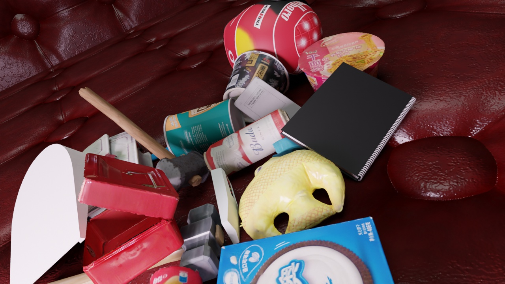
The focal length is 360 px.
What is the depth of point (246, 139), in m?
0.63
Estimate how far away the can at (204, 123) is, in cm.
75.4
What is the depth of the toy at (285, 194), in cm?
54.9
